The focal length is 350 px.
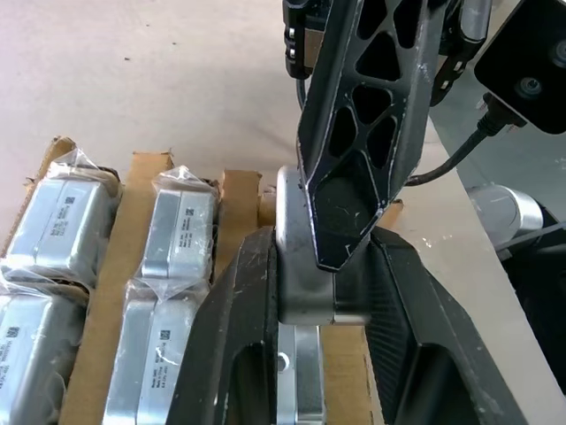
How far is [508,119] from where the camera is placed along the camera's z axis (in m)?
0.137

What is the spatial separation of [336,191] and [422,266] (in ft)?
0.080

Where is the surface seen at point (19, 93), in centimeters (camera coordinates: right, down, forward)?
(-15.9, -7.3, 20.5)

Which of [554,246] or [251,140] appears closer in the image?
[251,140]

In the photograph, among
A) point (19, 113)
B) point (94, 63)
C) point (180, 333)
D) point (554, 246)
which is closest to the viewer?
point (180, 333)

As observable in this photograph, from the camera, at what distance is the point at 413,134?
0.219ft

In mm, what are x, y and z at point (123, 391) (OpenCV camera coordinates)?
(-50, 56, 108)

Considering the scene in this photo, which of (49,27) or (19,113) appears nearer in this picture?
(19,113)

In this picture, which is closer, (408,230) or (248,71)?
(408,230)

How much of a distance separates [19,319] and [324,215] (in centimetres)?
10.6

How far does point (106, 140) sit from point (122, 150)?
11mm

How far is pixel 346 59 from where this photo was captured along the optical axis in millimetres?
69

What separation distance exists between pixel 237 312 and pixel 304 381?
0.068m

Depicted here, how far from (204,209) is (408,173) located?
99 millimetres

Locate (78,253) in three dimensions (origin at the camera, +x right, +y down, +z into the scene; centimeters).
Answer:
(-7.6, 1.4, 12.7)

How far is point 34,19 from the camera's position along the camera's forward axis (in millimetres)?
238

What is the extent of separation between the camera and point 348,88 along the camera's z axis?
0.068 m

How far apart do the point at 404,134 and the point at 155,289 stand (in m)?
0.101

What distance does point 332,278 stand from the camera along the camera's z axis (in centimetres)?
8.0

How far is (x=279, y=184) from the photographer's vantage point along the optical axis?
0.299ft

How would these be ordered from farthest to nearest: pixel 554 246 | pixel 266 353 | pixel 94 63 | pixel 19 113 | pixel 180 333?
pixel 554 246, pixel 94 63, pixel 19 113, pixel 180 333, pixel 266 353

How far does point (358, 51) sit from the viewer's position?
0.225 ft

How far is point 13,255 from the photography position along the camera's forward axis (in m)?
0.121
